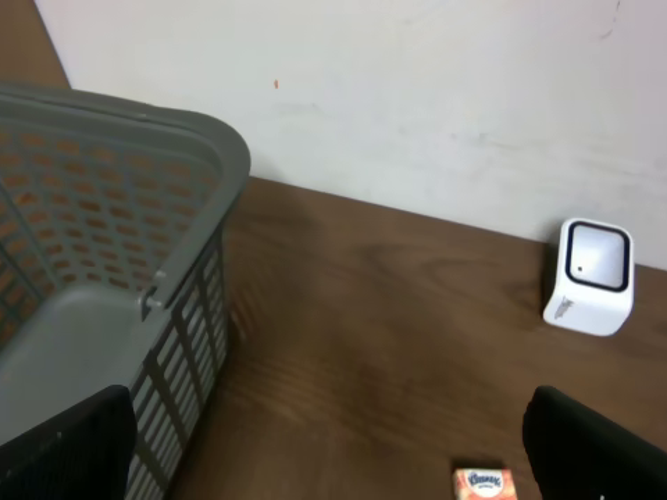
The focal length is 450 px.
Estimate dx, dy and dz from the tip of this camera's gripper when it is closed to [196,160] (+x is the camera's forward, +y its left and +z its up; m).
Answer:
(0.263, 0.107, 0.105)

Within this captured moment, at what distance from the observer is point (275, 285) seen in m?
0.588

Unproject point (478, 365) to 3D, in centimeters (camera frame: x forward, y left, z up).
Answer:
(53.1, -17.0, -13.6)

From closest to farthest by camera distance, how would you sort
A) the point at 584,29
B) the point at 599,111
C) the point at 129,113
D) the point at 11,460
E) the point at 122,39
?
1. the point at 11,460
2. the point at 129,113
3. the point at 584,29
4. the point at 599,111
5. the point at 122,39

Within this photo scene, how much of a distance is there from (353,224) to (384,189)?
7.1 cm

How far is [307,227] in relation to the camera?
0.660m

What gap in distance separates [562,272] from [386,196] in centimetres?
26.6

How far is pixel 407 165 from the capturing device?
0.637 metres

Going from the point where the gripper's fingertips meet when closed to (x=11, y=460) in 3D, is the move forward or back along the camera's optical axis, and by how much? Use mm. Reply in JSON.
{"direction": "back", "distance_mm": 32}

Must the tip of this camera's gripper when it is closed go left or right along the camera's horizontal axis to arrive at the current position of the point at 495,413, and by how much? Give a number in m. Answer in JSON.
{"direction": "right", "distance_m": 0.179}

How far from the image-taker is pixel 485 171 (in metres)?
0.606

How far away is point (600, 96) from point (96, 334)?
2.071 feet

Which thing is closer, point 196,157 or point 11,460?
point 11,460

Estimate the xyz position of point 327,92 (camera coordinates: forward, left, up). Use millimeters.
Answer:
(586, 9, 205)

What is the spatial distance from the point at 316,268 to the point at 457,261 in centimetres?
19.9

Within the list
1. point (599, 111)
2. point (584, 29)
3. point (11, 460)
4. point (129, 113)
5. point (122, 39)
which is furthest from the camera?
point (122, 39)

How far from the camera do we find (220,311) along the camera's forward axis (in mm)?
406

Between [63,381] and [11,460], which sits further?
[63,381]

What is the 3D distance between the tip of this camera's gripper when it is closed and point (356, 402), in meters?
0.421

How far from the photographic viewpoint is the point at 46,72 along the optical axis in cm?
67.2

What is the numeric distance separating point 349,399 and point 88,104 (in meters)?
0.379

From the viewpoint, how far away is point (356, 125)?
611mm

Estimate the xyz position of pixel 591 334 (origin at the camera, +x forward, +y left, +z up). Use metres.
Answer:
(0.564, -0.321, -0.105)

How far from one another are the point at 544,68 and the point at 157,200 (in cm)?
42.5

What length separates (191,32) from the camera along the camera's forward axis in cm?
57.6

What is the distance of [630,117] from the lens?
0.501 metres

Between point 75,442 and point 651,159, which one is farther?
point 651,159
